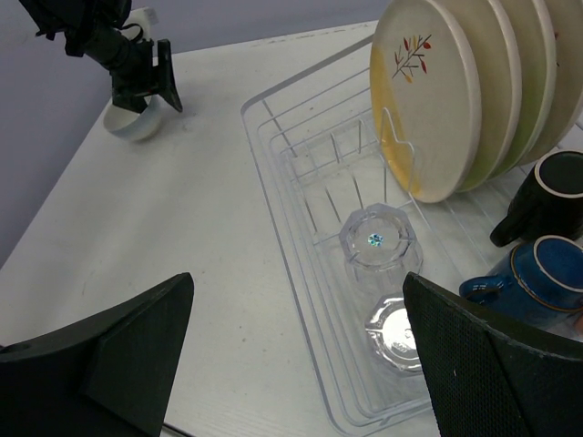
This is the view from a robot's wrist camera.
Is the dish rack at (322,170) situated within 60 centimetres of the tips of the gripper's fingers, straight-line?
yes
With the gripper camera fixed, should the dark blue cup at (535,286) be shifted right or left to centre it horizontally?
left
Looking at this image, is the dark brown cup at (545,207) placed to the right or the left of the dish rack at (322,170)?
right
In camera depth, does carrying the dark blue cup at (535,286) to the dish rack at (322,170) take it farther from the lens or closer to the lens?
farther
How does the dark brown cup at (545,207) compare with the dish rack at (322,170) in distance from the camera? Answer closer or farther.
closer
